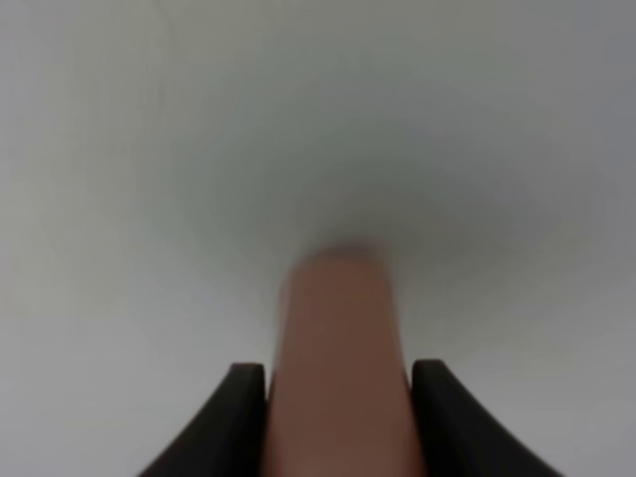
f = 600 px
Input: Say whether the surface at x=79, y=324 is located less than 100 millimetres from the camera that shot this. Reply YES or NO.
Output: NO
Input: the surface at x=552, y=379 further from lens than the surface at x=494, y=68
Reply YES or NO.
Output: YES
Input: Quick check: how far is the surface at x=79, y=324 from the surface at x=182, y=262?
Output: 34 millimetres
Input: Has the surface at x=273, y=190 got more than 300 millimetres of space between it and the camera? Reply YES or NO.
Output: NO
